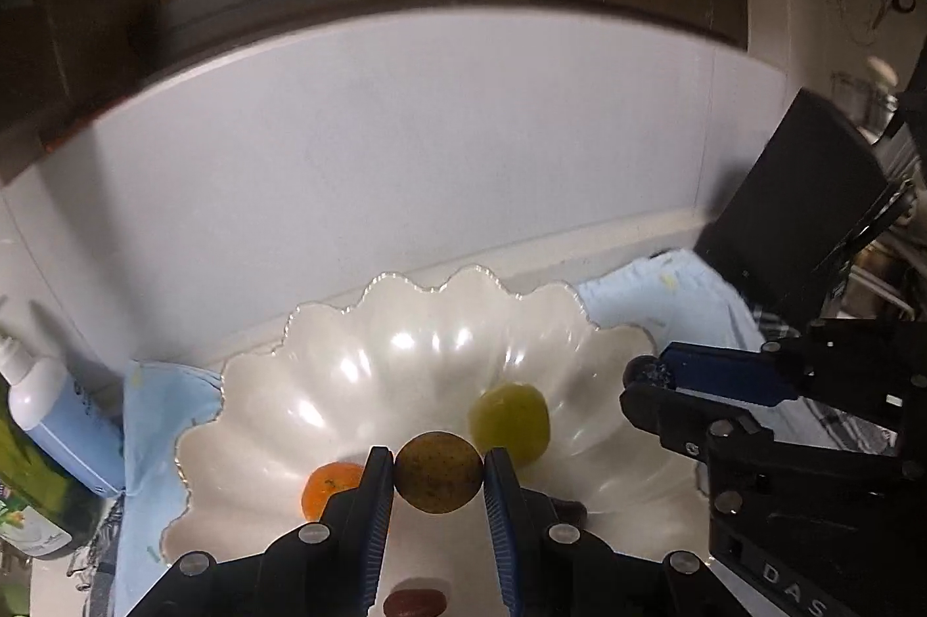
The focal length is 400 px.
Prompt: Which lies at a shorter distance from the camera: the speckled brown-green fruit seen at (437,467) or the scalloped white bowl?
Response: the speckled brown-green fruit

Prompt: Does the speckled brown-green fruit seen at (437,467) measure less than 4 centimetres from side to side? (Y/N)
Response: Y

